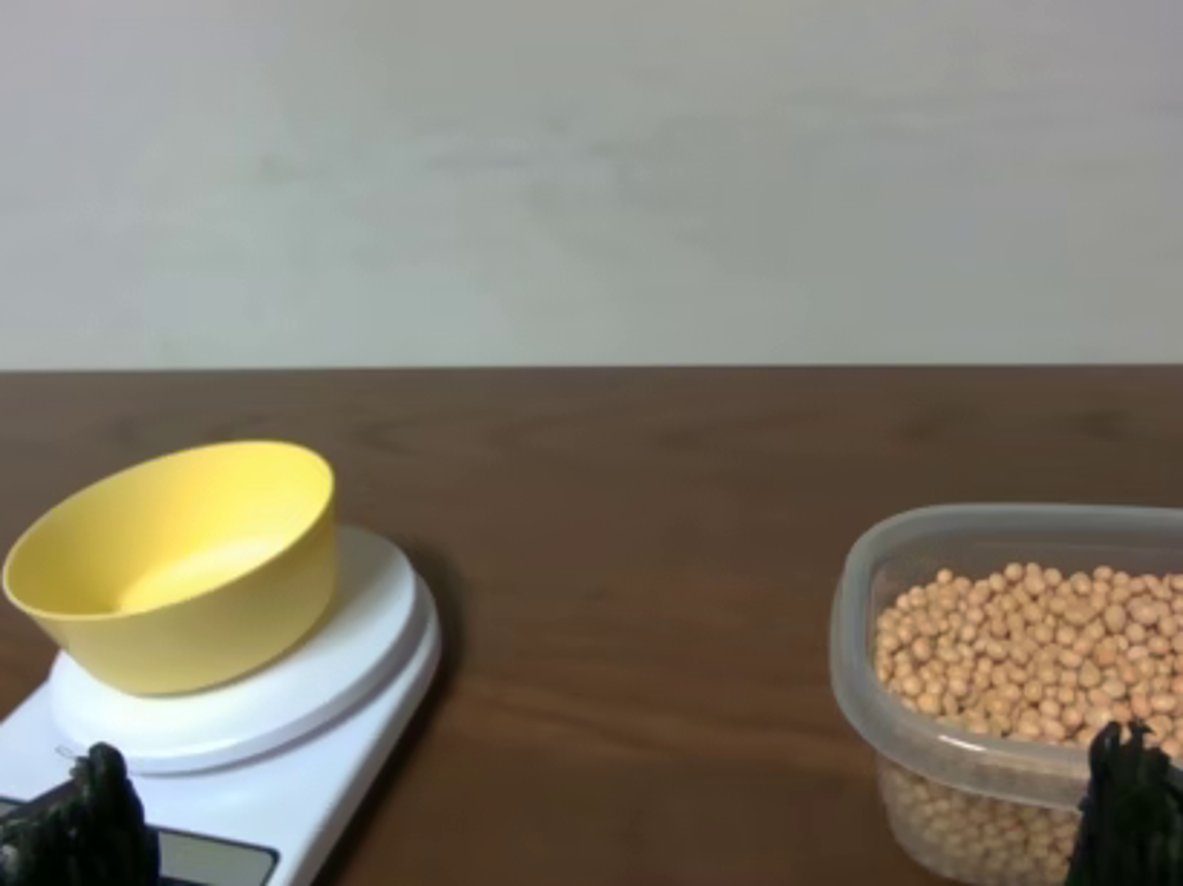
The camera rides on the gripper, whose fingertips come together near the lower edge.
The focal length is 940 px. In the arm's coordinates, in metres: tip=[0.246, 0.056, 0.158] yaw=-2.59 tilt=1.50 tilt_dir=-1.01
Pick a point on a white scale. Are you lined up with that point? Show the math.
White scale: pixel (255, 751)
Spot straight below the gripper: below the picture
Error right in the picture: about -0.130 m
Error up in the picture: about 0.165 m
Picture right, in the arm's axes = (cos(yaw), sin(yaw)) = (cos(-2.59), sin(-2.59)) = (-0.852, -0.524)
Picture up, in the arm's axes = (-sin(yaw), cos(yaw)) = (0.524, -0.852)
Move = error right * picture right + error up * picture up = -0.130 * (-0.852, -0.524) + 0.165 * (0.524, -0.852) = (0.197, -0.072) m
Goal = tip + move = (0.246, 0.056) + (0.197, -0.072) = (0.443, -0.016) m
Length of the move = sqrt(0.197^2 + (-0.072)^2) = 0.210 m
Lined up (within 0.02 m)? 0.210 >= 0.02, so no
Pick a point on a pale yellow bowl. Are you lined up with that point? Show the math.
Pale yellow bowl: pixel (174, 572)
Spot straight below the gripper: below the picture
Error right in the picture: about -0.189 m
Error up in the picture: about 0.256 m
Picture right, in the arm's axes = (cos(yaw), sin(yaw)) = (cos(-2.59), sin(-2.59)) = (-0.852, -0.524)
Picture up, in the arm's axes = (-sin(yaw), cos(yaw)) = (0.524, -0.852)
Move = error right * picture right + error up * picture up = -0.189 * (-0.852, -0.524) + 0.256 * (0.524, -0.852) = (0.295, -0.119) m
Goal = tip + move = (0.246, 0.056) + (0.295, -0.119) = (0.541, -0.063) m
Length of the move = sqrt(0.295^2 + (-0.119)^2) = 0.318 m
Lined up (within 0.02 m)? 0.318 >= 0.02, so no
